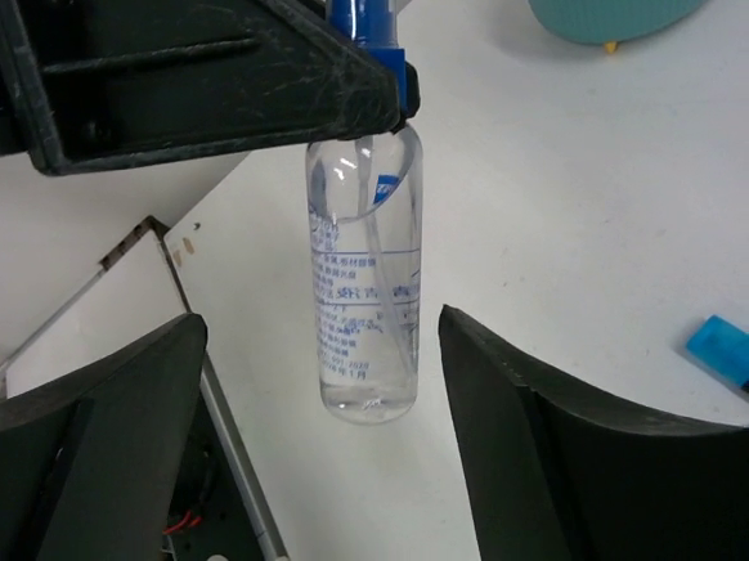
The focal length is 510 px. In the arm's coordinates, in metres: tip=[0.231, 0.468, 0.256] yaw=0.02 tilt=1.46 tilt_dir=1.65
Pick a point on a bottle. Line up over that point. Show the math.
Bottle: at (366, 292)
Spot straight below the gripper: (321, 321)
Error right in the picture: about 0.019 m
Error up in the picture: about 0.000 m
Picture right, in the arm's axes = (cos(yaw), sin(yaw)) = (cos(0.02), sin(0.02)) = (1.000, 0.020)
Picture up, in the arm's axes = (-sin(yaw), cos(yaw)) = (-0.020, 1.000)
Move = error right * picture right + error up * picture up = 0.019 * (1.000, 0.020) + 0.000 * (-0.020, 1.000) = (0.019, 0.000) m
Goal = tip + move = (0.231, 0.468) + (0.019, 0.000) = (0.250, 0.468) m
Length of the move = sqrt(0.019^2 + 0.000^2) = 0.019 m
Lined up to begin with (within 0.02 m)? 0.019 < 0.02, so yes
